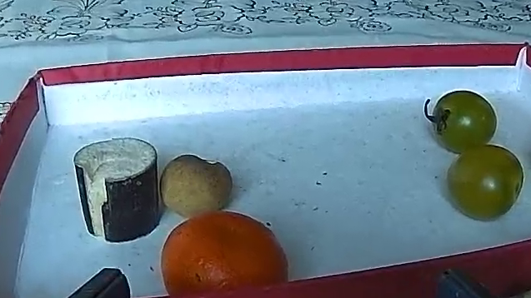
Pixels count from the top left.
To crop the small round brown fruit at (196, 186) out of this picture while leaving the green tomato at (483, 178) in, which edge, right or left, should the crop come from? left
Shifting the green tomato at (483, 178) which way, left or right in the camera view, would widen the horizontal gap between it and the small round brown fruit at (196, 186)? right
